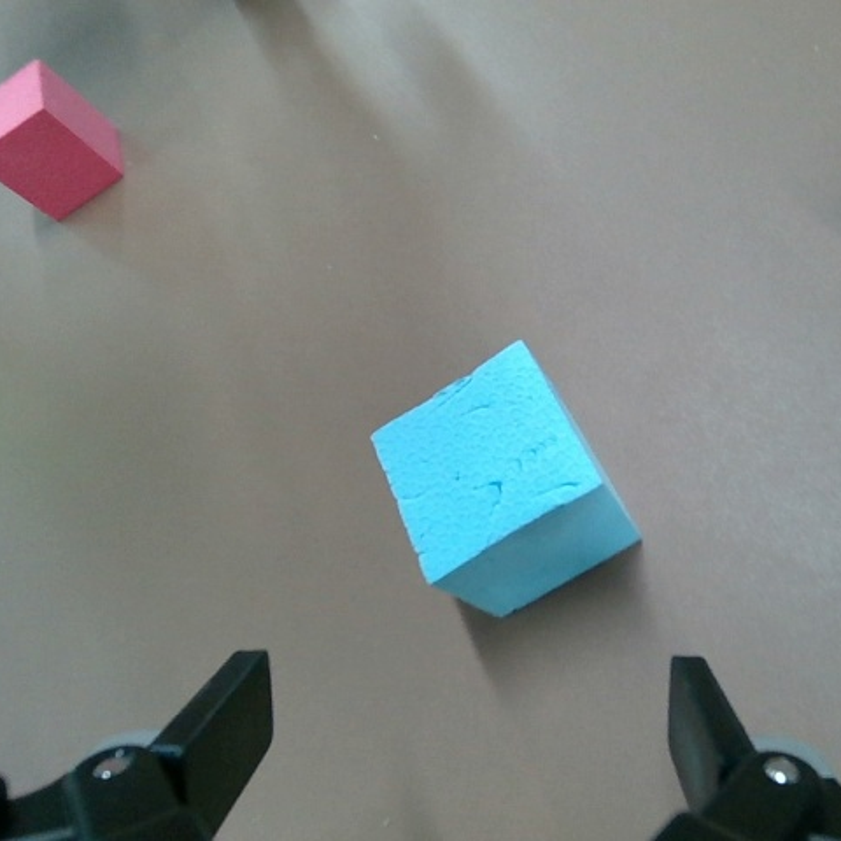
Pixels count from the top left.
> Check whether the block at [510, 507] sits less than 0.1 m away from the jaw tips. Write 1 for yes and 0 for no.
1
